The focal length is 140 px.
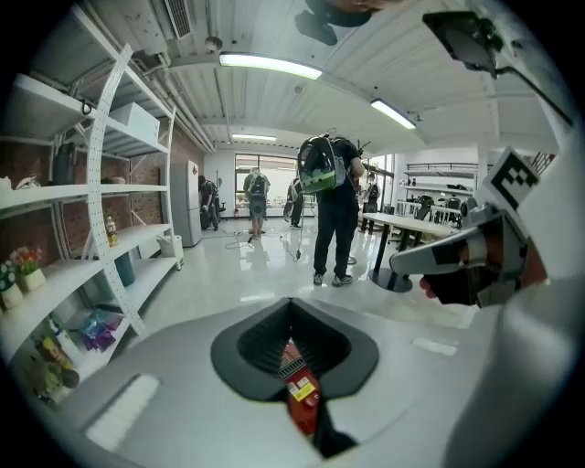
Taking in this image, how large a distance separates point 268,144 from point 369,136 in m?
3.394

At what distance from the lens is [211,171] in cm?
425.8

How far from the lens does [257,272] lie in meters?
1.581

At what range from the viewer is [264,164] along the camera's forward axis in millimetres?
4708

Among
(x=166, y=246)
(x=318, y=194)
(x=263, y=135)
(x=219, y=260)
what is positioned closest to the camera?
(x=318, y=194)

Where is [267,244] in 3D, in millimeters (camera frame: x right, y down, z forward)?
(-438, 172, 2527)

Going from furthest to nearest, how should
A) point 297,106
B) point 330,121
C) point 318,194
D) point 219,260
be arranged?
point 330,121 → point 297,106 → point 219,260 → point 318,194

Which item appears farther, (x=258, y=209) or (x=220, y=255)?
(x=258, y=209)

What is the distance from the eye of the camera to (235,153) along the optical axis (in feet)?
14.104

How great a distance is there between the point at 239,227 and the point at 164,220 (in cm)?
206.0

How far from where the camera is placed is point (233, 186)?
4673 mm

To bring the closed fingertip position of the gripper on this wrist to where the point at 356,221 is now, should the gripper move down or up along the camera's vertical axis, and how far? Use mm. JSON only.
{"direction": "up", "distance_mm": 172}

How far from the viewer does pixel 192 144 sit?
2987mm

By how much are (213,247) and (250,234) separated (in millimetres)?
1017

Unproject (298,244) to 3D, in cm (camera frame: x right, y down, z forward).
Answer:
(14.1, 17.7, 261.8)

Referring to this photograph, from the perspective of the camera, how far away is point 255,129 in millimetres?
3252

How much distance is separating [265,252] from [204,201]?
233.9 cm

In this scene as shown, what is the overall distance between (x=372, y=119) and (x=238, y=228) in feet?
14.248

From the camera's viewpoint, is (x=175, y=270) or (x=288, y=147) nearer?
(x=175, y=270)

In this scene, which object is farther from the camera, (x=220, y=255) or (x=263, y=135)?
(x=263, y=135)

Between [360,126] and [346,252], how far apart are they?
3.570 metres

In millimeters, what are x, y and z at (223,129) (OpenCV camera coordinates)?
(-1963, -3088, 3211)

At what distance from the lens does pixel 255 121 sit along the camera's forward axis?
9.262 feet

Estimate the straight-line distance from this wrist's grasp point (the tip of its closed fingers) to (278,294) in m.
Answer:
1.234

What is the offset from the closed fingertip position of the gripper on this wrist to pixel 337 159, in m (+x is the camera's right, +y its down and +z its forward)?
(0.333, -0.608, 0.799)

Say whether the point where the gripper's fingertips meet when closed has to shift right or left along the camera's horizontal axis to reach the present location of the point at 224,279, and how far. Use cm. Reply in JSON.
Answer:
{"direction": "left", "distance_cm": 74.1}

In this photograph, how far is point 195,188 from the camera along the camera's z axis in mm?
2186
